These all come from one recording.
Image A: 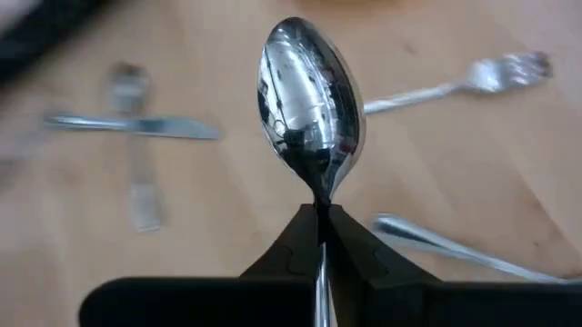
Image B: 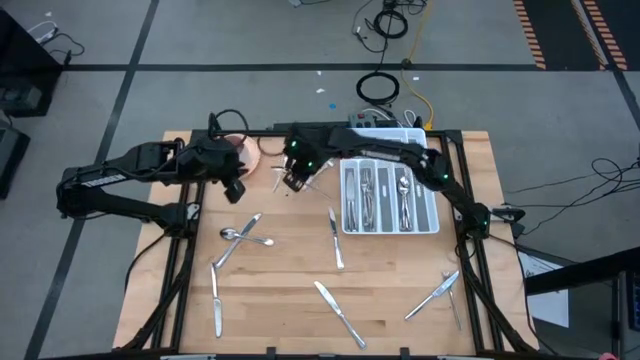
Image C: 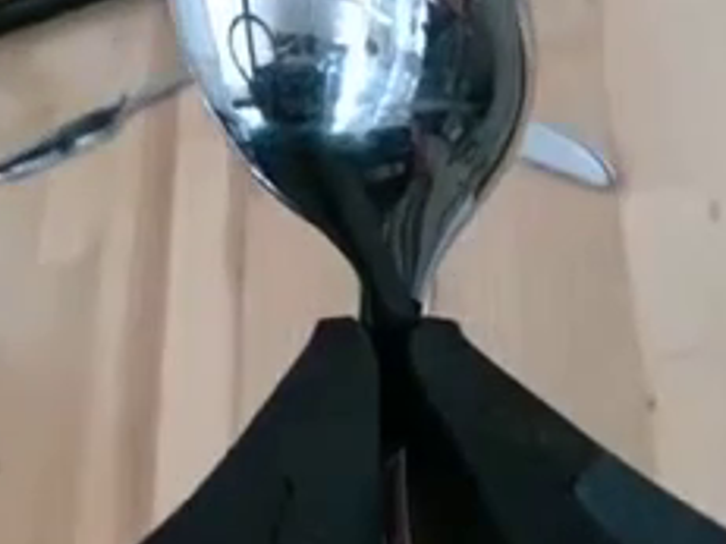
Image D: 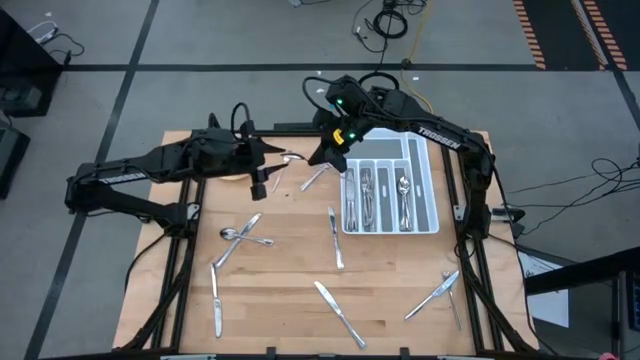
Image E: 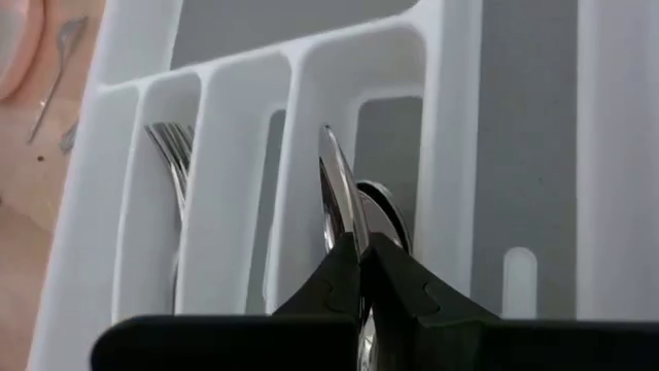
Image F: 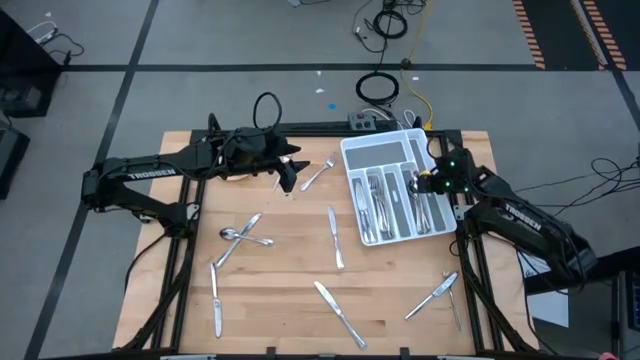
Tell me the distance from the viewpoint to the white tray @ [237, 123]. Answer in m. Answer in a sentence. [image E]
Its depth is about 0.180 m.
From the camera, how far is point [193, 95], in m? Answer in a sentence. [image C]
That's 0.584 m.
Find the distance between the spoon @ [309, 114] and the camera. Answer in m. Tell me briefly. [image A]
Close to 0.099 m.
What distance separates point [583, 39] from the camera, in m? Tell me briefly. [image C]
Around 0.490 m.
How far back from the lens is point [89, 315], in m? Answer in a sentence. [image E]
It's roughly 0.215 m from the lens.
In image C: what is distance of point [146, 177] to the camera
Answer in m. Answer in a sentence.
It's roughly 0.576 m from the lens.
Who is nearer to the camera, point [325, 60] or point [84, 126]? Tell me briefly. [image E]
Should be point [325, 60].
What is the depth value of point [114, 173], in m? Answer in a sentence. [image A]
Its depth is about 0.298 m.
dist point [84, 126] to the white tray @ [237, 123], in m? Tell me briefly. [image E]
roughly 0.114 m
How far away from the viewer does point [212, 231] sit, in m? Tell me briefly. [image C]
About 0.540 m from the camera.
